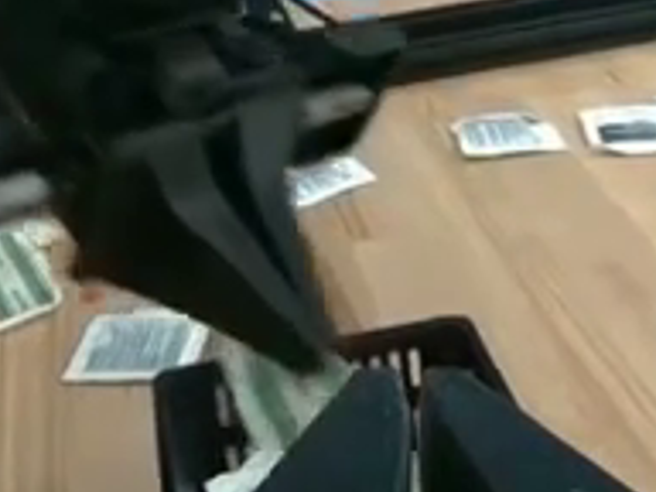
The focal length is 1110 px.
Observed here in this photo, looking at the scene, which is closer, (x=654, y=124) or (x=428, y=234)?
(x=428, y=234)

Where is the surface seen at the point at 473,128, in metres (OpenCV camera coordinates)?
(0.083, -0.068, 0.634)

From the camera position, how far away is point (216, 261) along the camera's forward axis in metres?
0.293

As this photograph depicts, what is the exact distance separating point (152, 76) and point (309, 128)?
2.76 inches

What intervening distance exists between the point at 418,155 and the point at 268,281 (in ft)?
1.078

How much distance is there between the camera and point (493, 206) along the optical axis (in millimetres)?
559

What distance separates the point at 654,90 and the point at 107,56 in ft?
1.394

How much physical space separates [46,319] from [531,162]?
265 mm

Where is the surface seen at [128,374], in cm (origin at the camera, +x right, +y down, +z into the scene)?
(-8.5, 5.4, 46.9)

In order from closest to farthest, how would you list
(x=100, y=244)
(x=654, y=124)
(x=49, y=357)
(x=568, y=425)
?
(x=100, y=244), (x=568, y=425), (x=49, y=357), (x=654, y=124)

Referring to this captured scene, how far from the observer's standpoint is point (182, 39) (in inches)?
12.48

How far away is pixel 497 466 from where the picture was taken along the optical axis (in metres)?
0.082

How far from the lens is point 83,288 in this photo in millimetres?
530

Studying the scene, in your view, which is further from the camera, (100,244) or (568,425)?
(568,425)

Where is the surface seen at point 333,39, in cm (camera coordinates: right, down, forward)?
(0.1, -6.8, 36.0)

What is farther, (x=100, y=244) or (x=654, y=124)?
(x=654, y=124)

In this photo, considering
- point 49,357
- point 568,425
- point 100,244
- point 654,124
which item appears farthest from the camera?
point 654,124

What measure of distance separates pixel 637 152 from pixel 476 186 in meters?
0.091

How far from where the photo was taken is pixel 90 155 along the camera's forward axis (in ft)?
0.969

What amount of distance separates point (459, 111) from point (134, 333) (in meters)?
0.260

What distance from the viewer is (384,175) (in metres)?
0.599

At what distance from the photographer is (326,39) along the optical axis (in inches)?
14.11

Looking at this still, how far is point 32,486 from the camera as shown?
1.373ft
